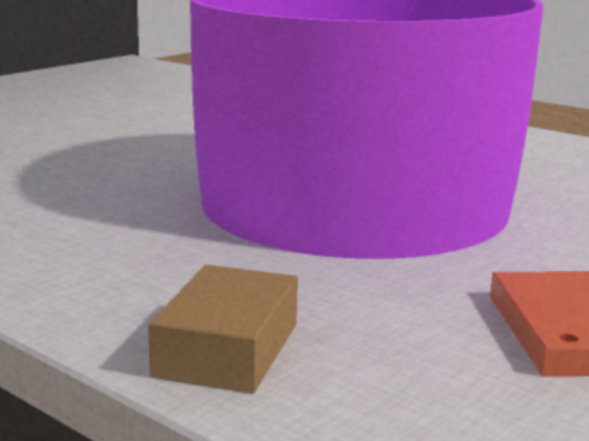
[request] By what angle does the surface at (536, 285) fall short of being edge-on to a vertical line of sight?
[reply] 90°.
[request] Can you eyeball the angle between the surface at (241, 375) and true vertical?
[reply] 0°.
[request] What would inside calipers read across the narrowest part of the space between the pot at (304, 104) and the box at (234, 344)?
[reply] 0.086 meters.
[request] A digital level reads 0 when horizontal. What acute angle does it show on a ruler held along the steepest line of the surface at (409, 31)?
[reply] 90°.
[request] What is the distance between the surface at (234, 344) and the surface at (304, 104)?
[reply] 0.163 meters.
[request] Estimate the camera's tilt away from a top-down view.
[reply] 71°.
